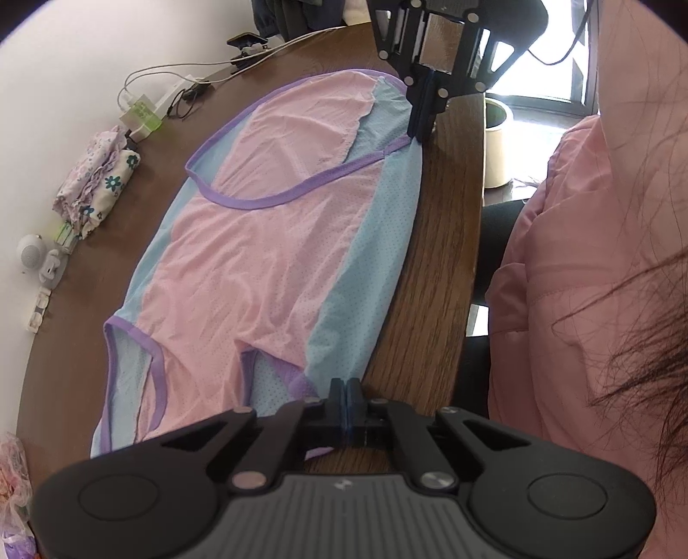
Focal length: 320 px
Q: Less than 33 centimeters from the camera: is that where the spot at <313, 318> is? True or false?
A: true
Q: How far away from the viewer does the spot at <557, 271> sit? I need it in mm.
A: 182 millimeters or so.
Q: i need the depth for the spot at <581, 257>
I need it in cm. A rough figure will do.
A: Close to 16 centimeters.
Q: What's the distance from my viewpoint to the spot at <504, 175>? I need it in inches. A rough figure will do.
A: The camera is 37 inches from the spot at <504, 175>.
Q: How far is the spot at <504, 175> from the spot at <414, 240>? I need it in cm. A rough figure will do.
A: About 99 centimeters.
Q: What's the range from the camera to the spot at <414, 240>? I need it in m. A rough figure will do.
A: Approximately 0.20 meters.
